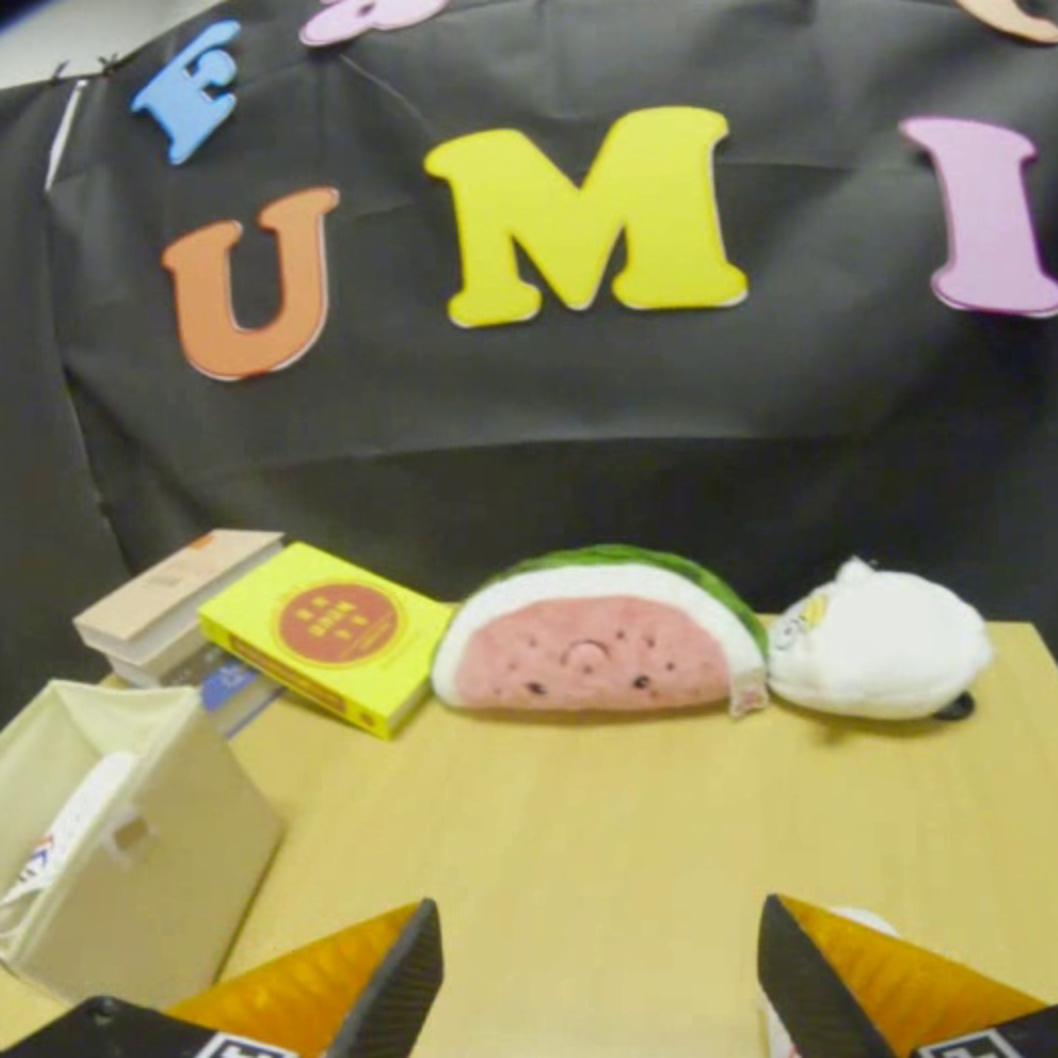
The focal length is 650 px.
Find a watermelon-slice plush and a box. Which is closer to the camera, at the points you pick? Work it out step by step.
Watermelon-slice plush: pixel (609, 627), depth ~ 53.2 cm
Box: pixel (333, 631), depth ~ 60.9 cm
Depths: 53.2 < 60.9
Closer to the camera: watermelon-slice plush
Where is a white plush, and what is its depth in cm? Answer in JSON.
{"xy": [885, 651], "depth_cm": 48.1}
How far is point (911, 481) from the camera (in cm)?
69.5
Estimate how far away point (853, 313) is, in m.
0.603
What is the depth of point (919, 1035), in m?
0.077
